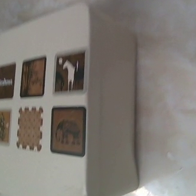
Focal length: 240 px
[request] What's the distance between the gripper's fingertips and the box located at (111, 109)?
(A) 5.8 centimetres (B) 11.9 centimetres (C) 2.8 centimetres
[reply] B
